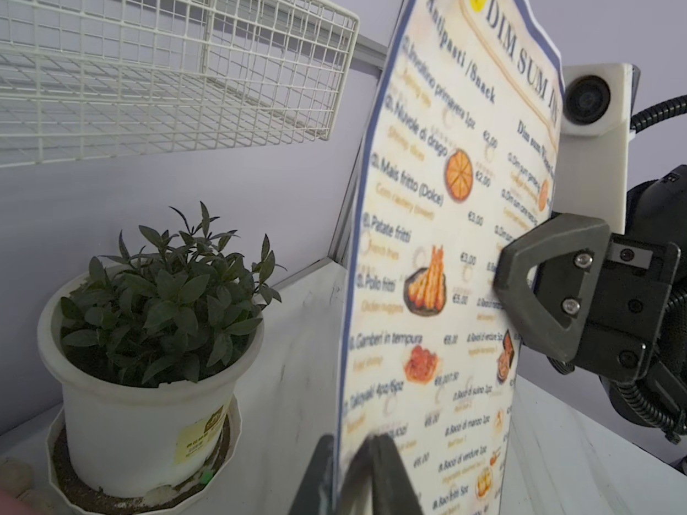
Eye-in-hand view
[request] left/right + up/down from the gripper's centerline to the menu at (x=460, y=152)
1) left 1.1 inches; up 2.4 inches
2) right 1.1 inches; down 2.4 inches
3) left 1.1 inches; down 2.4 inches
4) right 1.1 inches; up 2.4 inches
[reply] 4)
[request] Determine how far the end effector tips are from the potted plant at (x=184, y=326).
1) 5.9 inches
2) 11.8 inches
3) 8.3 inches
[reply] 3)
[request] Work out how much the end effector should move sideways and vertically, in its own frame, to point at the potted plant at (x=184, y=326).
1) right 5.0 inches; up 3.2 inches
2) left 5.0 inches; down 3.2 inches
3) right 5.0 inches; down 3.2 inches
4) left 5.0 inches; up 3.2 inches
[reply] 2)
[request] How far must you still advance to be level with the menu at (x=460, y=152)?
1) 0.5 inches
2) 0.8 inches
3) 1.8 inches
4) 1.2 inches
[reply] 3)
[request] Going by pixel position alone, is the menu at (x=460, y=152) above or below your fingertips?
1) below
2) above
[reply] 2)
